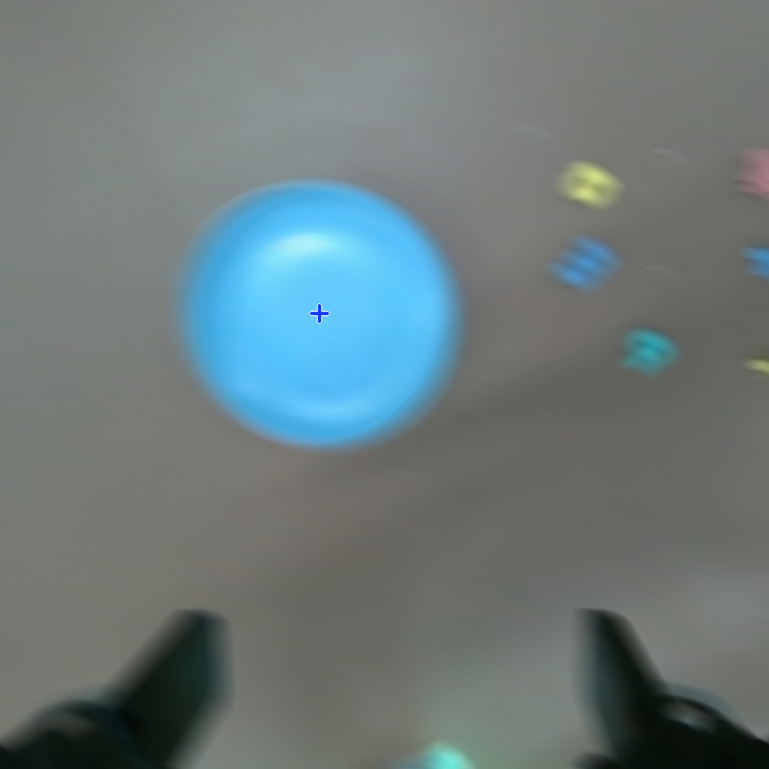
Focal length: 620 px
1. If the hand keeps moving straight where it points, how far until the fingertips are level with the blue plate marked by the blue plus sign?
32.6 cm
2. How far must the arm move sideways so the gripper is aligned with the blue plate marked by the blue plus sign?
left: 8.6 cm
